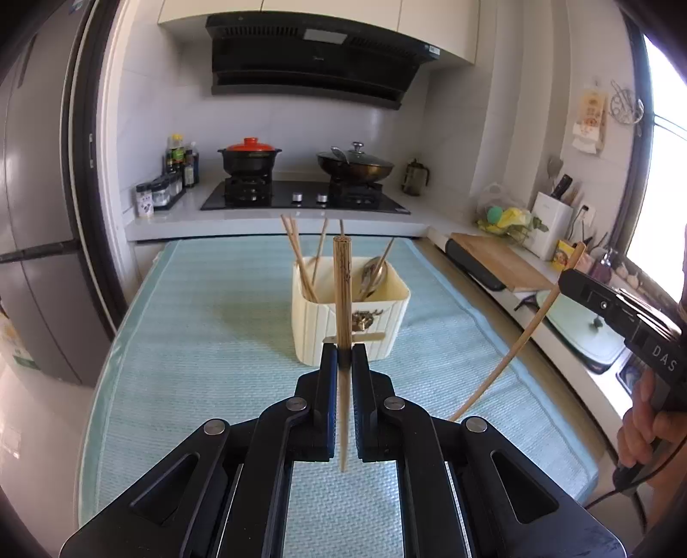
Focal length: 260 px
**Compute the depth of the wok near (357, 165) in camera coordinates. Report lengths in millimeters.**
873mm

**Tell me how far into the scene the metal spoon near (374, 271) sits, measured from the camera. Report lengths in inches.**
17.5in

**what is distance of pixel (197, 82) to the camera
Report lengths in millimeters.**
804mm

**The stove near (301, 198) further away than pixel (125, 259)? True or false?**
True

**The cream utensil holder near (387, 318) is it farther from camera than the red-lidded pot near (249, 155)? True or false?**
False

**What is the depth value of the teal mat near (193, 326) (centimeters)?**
41.7cm

